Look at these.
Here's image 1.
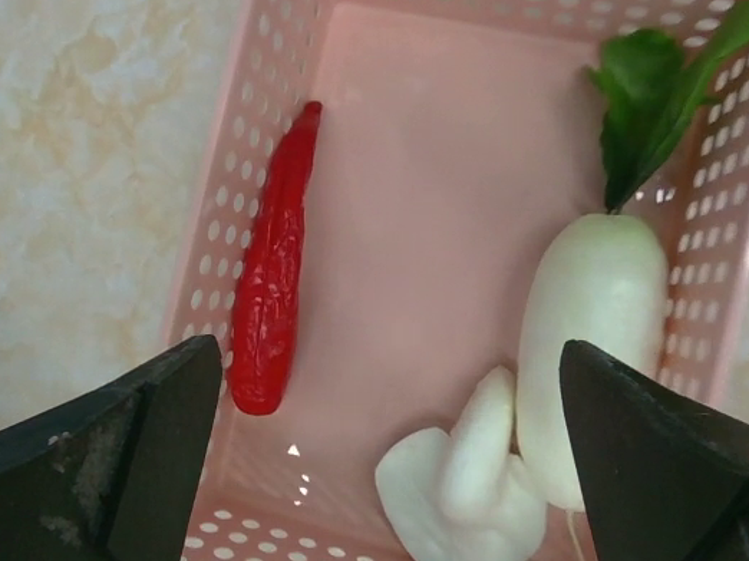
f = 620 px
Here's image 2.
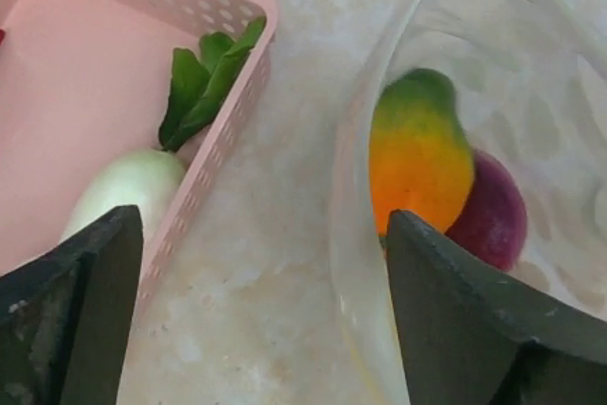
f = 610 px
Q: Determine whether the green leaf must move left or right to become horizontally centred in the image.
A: right
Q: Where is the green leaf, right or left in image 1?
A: right
